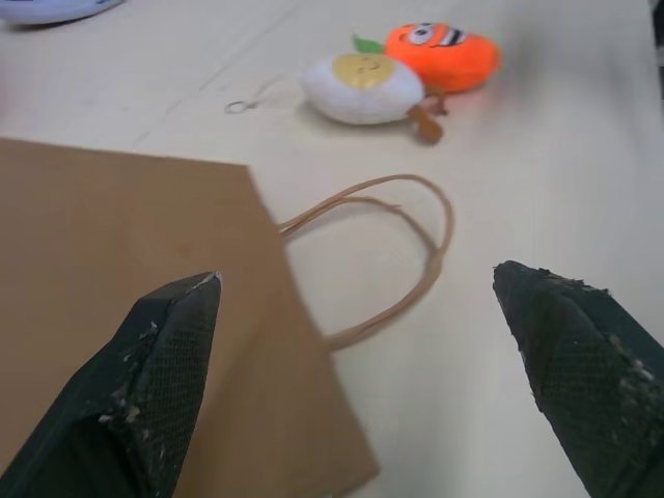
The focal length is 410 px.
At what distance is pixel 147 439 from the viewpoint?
6.2 cm

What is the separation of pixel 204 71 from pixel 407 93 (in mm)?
211

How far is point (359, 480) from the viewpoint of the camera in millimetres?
151

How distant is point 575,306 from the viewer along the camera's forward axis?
71 millimetres

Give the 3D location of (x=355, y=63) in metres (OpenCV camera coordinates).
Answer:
(0.017, -0.139, 0.301)

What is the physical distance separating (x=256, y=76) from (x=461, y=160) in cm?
20.8

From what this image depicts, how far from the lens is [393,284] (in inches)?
8.53

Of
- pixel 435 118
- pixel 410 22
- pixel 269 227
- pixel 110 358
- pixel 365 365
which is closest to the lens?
pixel 110 358

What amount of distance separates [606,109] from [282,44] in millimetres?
298

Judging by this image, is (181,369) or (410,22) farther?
(410,22)

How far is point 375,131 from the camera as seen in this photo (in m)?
0.30

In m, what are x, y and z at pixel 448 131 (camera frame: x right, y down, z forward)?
(0.085, -0.088, 0.298)

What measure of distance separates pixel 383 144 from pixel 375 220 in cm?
7.6

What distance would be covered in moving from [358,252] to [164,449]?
0.566ft

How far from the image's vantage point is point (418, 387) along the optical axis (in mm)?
178

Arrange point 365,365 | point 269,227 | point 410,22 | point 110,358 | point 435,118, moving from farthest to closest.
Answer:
1. point 410,22
2. point 435,118
3. point 269,227
4. point 365,365
5. point 110,358

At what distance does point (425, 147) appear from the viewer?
0.29m

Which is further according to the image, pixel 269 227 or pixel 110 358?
pixel 269 227

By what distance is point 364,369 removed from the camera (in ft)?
0.60

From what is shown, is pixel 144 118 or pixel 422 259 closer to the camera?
pixel 422 259

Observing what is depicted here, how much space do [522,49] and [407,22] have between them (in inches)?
4.81

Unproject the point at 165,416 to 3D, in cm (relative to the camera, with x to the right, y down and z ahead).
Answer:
(-2.8, 2.8, 6.8)

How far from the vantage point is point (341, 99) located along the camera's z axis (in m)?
0.29
